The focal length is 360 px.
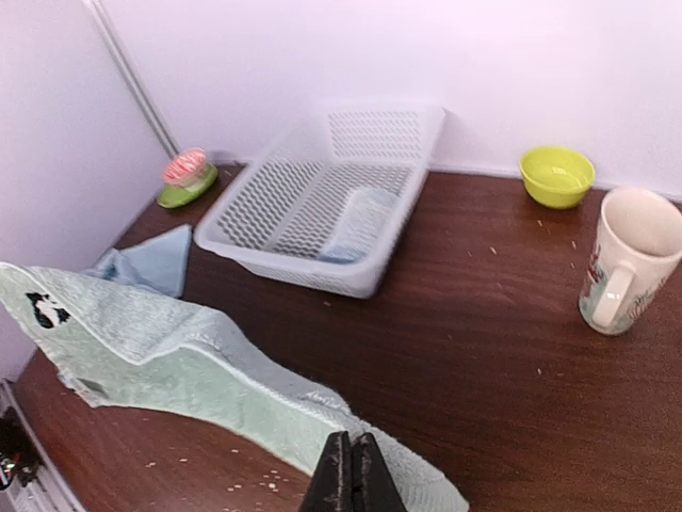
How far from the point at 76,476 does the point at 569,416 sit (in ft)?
2.057

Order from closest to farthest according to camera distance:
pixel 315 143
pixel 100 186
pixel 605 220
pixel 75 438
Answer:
pixel 605 220, pixel 75 438, pixel 315 143, pixel 100 186

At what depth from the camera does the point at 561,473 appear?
24.9cm

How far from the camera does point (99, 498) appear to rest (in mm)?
320

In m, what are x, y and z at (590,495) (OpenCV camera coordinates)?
(0.221, 0.219, 0.223)

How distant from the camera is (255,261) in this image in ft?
1.278

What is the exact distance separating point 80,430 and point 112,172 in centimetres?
60.5

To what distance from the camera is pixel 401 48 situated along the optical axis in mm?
483

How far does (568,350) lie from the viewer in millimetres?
327

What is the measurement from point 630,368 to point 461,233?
0.280 meters

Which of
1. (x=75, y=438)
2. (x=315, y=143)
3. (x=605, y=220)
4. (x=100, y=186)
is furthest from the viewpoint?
(x=100, y=186)

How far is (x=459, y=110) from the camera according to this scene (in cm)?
52.1

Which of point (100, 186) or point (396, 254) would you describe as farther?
point (100, 186)

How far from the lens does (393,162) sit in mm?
609

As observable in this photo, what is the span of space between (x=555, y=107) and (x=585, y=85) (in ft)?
0.194

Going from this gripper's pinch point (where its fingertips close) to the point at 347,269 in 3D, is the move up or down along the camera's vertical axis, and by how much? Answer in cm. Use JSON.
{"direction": "up", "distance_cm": 4.0}

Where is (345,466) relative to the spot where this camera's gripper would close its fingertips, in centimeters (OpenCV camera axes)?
(-0.2, -0.6, -1.9)

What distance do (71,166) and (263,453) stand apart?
29.21 inches

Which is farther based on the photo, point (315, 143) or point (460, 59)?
point (315, 143)

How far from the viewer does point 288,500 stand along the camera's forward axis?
11.74 inches

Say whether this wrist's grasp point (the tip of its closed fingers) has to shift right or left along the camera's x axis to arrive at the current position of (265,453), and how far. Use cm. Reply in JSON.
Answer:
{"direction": "left", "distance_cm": 8.7}

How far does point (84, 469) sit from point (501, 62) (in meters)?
0.828

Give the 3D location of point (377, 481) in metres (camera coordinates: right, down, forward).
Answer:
(0.007, 0.048, 0.066)

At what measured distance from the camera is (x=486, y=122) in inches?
20.24

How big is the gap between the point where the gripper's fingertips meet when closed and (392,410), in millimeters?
274

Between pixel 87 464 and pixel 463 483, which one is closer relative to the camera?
pixel 463 483

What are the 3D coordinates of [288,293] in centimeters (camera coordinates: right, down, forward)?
(-7.8, 5.4, 48.3)
